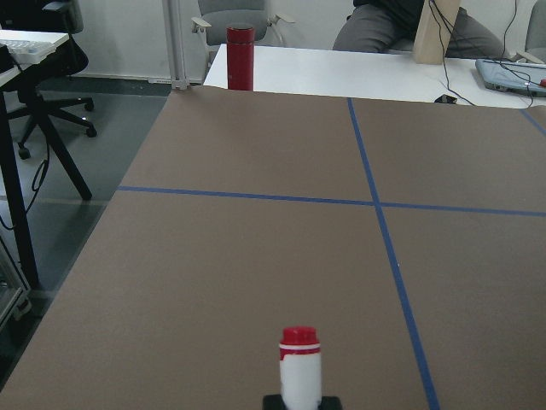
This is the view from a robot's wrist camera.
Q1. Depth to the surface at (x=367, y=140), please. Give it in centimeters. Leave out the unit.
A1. 75.2

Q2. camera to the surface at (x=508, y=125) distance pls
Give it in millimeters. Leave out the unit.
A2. 823

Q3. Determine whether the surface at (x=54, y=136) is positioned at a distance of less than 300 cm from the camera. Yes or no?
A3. yes

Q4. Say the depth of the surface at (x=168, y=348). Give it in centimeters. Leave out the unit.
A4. 41.0

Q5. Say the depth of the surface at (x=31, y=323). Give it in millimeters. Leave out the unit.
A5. 1391

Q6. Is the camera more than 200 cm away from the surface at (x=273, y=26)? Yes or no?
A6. yes

